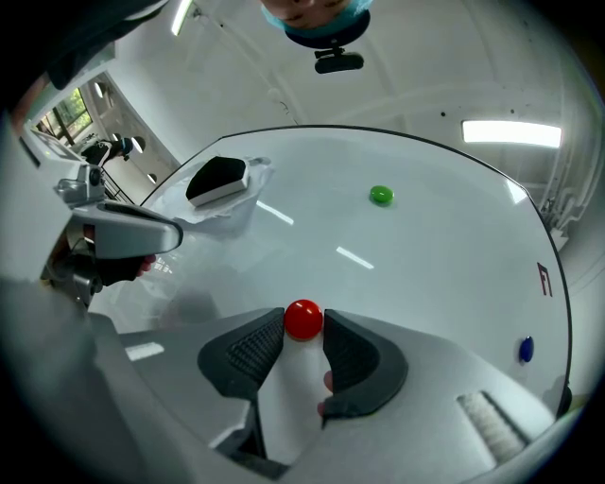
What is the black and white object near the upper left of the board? A whiteboard eraser
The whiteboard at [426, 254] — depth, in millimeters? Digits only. 118
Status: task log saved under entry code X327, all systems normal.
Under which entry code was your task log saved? Your task log was saved under entry code X327.
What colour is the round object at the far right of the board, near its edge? It is dark blue.
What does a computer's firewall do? Filters network traffic
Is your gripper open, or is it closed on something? It is closed on a round red object.
